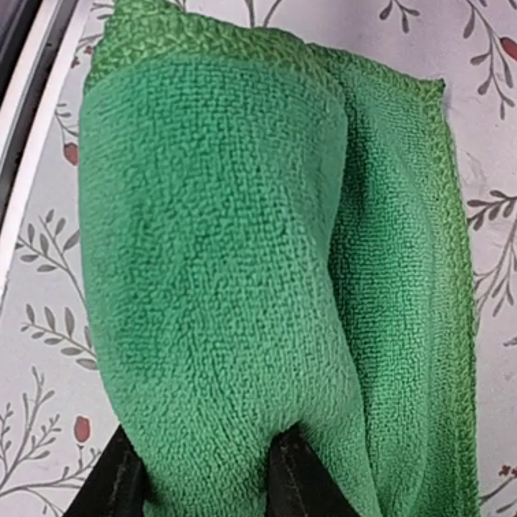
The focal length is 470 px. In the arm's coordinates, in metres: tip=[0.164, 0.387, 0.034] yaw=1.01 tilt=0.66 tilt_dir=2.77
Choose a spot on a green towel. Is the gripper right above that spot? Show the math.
Green towel: at (276, 256)
Going straight down, the gripper lands at: (208, 437)
Gap right in the image ≈ 0.016 m
Gap up in the image ≈ 0.038 m
Image right, in the arm's axes = (cos(yaw), sin(yaw)) = (cos(1.01), sin(1.01)) = (0.532, 0.847)
Image up, in the arm's axes = (-sin(yaw), cos(yaw)) = (-0.847, 0.532)
Move = gap right · image right + gap up · image up = 0.016 · (0.532, 0.847) + 0.038 · (-0.847, 0.532) = (-0.024, 0.034) m
New position = tip + move = (0.164, 0.387) + (-0.024, 0.034) = (0.140, 0.421) m
Distance to move = √((-0.024)² + 0.034²) = 0.042 m
Lined up (within 0.02 m)? 0.042 ≥ 0.02, so no
